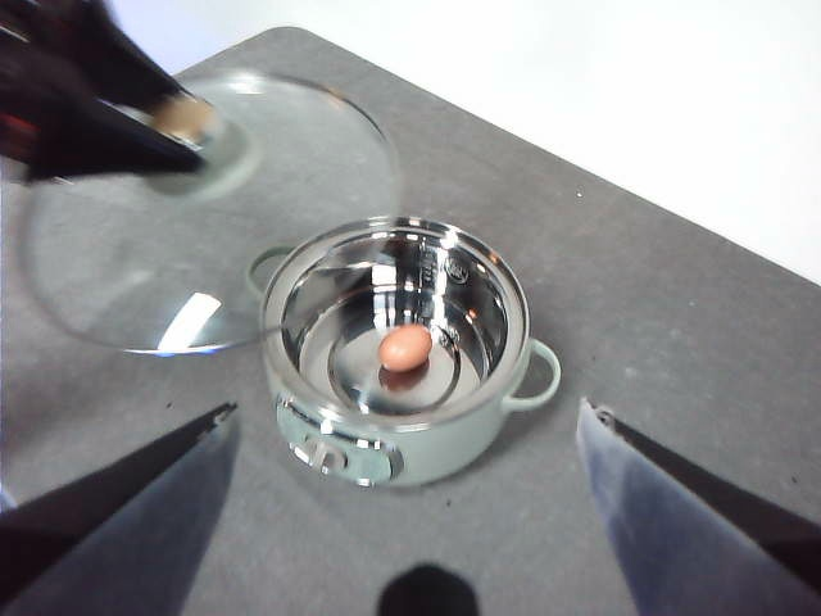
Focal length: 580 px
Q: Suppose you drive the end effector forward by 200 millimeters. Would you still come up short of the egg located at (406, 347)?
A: yes
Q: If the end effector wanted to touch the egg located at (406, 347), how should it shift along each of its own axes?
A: left by 13 millimeters, down by 162 millimeters and forward by 380 millimeters
